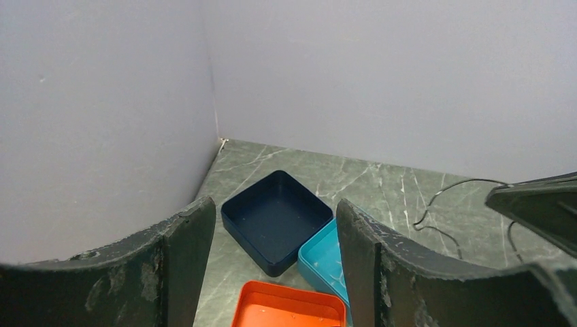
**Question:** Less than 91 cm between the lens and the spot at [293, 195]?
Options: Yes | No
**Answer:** Yes

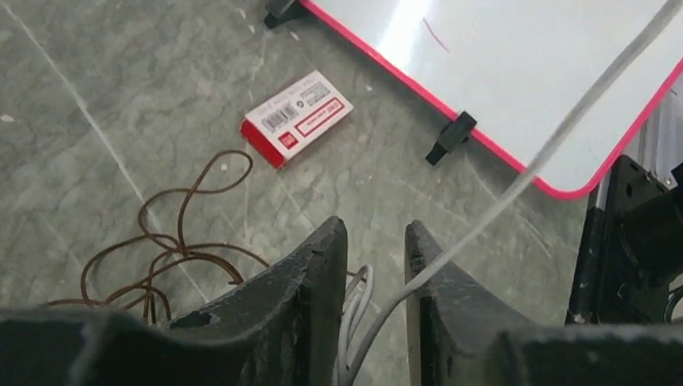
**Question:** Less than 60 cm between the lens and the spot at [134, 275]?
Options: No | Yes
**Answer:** Yes

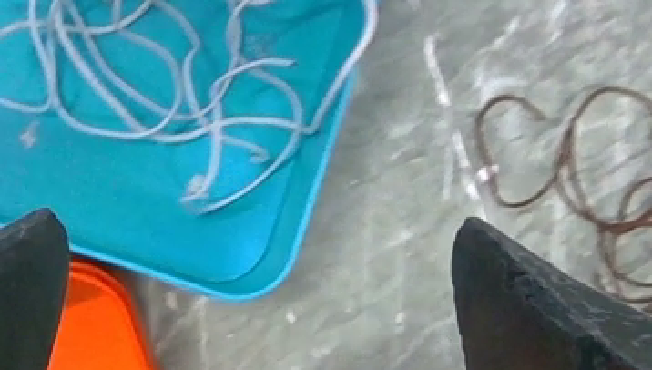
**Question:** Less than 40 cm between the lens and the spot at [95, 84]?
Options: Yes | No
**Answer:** Yes

